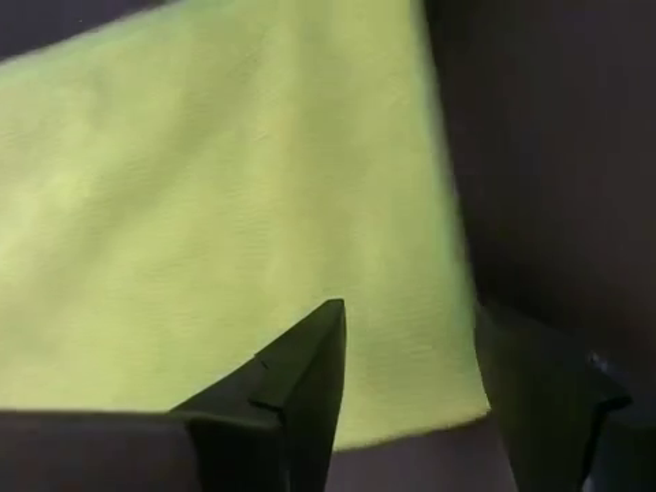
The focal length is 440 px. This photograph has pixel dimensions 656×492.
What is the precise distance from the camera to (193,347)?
0.494 feet

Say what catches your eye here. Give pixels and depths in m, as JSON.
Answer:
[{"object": "towel", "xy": [190, 220], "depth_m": 0.155}]

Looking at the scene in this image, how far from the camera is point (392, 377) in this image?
12.3cm

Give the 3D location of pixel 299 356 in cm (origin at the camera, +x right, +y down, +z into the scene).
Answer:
(-0.5, 1.8, 7.5)

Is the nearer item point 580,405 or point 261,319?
point 580,405

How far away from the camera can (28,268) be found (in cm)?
17.3

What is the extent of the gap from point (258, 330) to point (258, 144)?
0.060 meters

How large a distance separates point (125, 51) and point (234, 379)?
0.140m

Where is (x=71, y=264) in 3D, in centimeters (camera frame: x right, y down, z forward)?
(-9.2, 0.7, 16.8)

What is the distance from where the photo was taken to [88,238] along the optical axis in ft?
0.545

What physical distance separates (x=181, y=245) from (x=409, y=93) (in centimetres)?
9.0

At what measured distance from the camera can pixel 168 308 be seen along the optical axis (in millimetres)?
155

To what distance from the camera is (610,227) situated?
0.420ft

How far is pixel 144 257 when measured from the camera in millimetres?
159

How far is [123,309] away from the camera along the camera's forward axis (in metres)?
0.161

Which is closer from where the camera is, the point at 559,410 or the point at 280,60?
the point at 559,410

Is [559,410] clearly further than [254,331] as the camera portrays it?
No

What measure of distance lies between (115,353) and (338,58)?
0.410ft
